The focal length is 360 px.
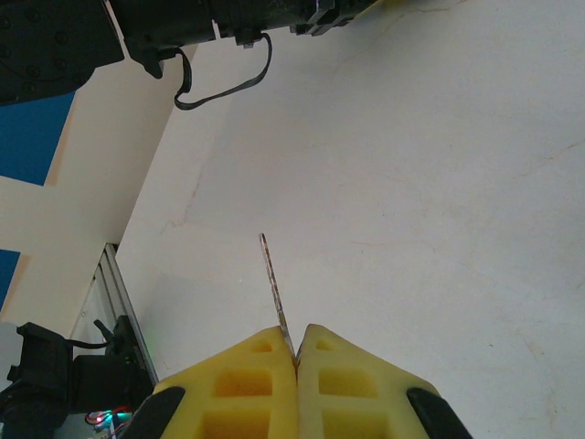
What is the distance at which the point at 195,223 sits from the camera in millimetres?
427

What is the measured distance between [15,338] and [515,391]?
423mm

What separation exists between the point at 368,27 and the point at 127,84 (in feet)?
1.504

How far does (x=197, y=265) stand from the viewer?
15.59 inches

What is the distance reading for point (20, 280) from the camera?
2.021ft

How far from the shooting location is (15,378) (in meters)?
0.330

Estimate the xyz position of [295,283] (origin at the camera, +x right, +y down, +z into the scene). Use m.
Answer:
(0.004, 0.048, 0.273)

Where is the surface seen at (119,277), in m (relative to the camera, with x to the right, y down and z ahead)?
(-0.280, 0.095, 0.584)

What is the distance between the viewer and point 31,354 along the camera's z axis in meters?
0.353

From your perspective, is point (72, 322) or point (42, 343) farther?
point (72, 322)

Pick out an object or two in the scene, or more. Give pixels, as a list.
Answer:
- key (272, 283)

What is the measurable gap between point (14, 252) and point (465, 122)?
69.5cm

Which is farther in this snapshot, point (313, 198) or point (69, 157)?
point (69, 157)

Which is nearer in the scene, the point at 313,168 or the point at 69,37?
the point at 69,37

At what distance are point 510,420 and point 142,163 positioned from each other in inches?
25.29

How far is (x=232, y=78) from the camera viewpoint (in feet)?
1.459

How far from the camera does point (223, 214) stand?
1.248 ft

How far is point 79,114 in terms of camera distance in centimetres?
57.0
